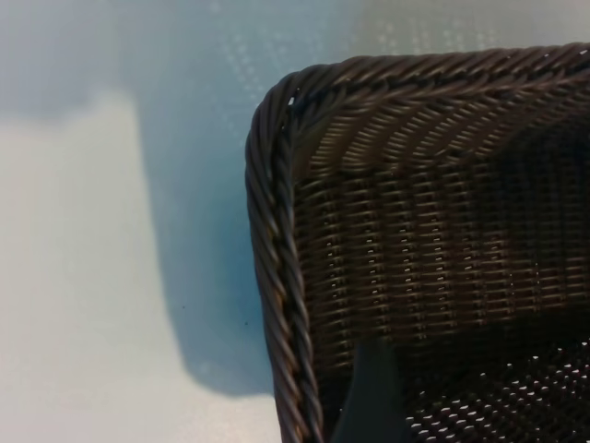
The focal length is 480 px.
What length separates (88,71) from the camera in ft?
0.665

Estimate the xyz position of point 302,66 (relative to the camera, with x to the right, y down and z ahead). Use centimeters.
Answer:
(0.1, -7.1, 23.9)

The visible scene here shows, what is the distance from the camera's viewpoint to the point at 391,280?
247 mm

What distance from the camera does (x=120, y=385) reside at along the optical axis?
20.7cm

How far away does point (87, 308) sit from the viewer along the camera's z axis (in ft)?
0.665

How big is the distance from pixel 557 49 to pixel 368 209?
0.106m

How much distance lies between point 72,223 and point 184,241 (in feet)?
0.153

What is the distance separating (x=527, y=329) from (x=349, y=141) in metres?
0.162

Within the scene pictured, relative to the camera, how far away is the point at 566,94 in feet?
0.677

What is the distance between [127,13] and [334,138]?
0.346ft

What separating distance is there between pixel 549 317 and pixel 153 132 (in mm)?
242

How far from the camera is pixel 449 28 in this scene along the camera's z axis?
0.272m

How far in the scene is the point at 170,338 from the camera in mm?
215

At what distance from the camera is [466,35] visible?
277 mm

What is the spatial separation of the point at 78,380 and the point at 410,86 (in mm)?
179

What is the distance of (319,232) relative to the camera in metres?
0.232

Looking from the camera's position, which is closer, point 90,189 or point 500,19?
point 90,189

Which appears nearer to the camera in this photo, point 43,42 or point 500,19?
point 43,42

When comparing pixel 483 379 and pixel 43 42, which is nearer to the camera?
pixel 43 42

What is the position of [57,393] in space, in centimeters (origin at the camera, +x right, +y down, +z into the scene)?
(-10.1, 7.6, 19.8)

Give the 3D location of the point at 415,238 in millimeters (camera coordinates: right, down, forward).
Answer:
(60, 15, 251)
